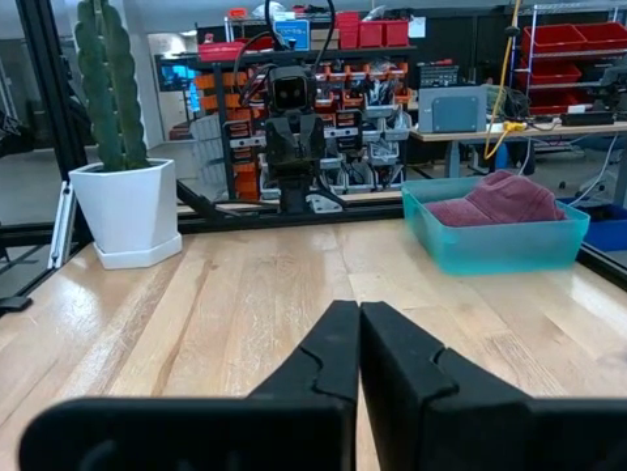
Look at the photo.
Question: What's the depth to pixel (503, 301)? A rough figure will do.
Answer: ~467 millimeters

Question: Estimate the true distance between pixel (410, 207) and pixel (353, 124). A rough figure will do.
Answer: ~1602 millimeters

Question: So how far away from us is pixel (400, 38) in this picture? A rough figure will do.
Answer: ~2325 millimeters

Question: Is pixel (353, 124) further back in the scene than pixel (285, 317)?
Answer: yep

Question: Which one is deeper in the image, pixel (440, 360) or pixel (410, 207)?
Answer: pixel (410, 207)

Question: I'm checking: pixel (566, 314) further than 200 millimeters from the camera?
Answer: yep

